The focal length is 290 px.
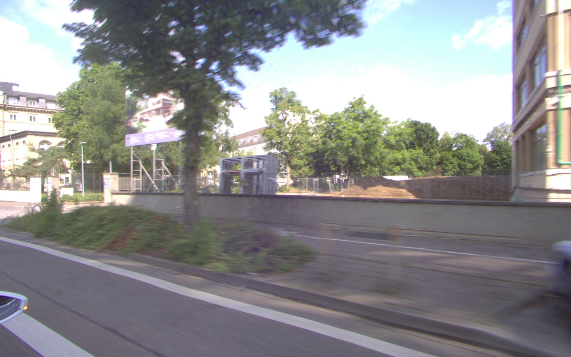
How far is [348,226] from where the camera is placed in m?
8.90

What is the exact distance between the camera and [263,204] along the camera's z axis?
34.7 ft

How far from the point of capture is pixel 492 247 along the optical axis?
6.62 m

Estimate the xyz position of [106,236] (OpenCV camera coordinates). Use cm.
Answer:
(-466, 131, 757)

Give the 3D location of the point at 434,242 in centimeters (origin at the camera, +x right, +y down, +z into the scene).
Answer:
(370, 139, 728)

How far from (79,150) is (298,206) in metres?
29.9

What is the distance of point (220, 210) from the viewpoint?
463 inches

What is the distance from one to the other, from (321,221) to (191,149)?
4.49 metres

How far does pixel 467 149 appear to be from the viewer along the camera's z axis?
72.6 m

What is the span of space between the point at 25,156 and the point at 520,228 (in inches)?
2027

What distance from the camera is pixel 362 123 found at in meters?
35.4

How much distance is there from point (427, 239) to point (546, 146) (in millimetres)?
10524

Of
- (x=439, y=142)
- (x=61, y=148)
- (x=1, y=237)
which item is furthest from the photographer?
(x=439, y=142)

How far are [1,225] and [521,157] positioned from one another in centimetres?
2731

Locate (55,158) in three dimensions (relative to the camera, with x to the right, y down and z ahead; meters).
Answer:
(-26.43, -2.82, 33.48)

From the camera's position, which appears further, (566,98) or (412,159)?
(412,159)

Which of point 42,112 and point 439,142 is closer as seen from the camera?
point 42,112

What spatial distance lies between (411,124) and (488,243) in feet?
217

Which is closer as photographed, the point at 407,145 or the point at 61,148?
the point at 61,148

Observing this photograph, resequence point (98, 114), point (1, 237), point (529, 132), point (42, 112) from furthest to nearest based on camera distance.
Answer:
point (42, 112) → point (98, 114) → point (529, 132) → point (1, 237)

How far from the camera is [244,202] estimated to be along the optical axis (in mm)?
11074

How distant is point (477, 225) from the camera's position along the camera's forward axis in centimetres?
714

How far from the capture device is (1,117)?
56.7 meters
